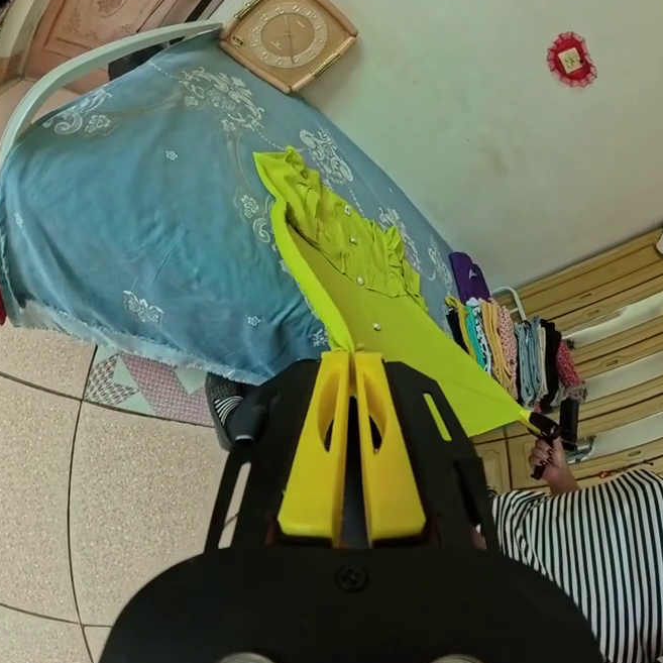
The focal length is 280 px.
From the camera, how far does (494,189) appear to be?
50.83 inches

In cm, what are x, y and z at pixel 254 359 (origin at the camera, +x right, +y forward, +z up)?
(-17.6, 63.3, -6.2)

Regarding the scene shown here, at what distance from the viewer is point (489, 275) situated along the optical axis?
1.910 m

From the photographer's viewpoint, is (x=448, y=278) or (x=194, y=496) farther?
(x=448, y=278)

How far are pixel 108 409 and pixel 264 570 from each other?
90.4 cm

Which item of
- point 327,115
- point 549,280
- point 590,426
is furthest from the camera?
point 549,280

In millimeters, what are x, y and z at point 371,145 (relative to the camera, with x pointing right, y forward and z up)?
(170, 1157, 859)

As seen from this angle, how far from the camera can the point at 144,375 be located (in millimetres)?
772

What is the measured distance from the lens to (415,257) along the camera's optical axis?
1116mm

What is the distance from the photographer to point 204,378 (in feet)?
2.954

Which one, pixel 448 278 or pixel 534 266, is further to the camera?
pixel 534 266

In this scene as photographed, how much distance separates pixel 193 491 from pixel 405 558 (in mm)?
939

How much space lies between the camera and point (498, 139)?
1045 millimetres

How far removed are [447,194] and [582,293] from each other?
1.260 m

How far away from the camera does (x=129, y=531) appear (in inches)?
22.05

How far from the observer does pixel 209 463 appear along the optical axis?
80.8 cm

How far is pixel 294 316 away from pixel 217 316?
140mm

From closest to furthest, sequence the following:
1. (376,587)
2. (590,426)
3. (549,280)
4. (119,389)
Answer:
1. (376,587)
2. (119,389)
3. (590,426)
4. (549,280)

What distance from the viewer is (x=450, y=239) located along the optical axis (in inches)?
64.56

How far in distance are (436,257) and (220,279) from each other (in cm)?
117.2

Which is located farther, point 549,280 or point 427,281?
point 549,280

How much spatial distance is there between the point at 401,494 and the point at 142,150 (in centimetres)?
58.3

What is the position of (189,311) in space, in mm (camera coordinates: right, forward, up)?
(-250, 468, 40)
